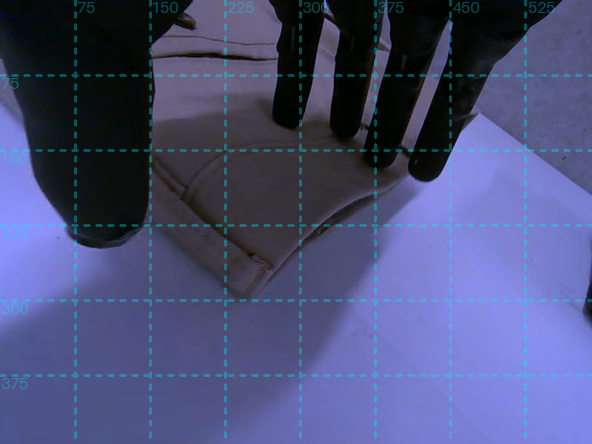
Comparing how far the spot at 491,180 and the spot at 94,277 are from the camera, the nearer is the spot at 94,277.
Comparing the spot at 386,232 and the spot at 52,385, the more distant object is the spot at 386,232.
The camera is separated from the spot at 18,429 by 8 centimetres.
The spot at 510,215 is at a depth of 30 centimetres.
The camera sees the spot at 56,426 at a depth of 9 centimetres.
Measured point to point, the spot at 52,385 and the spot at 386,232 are 16 centimetres apart.
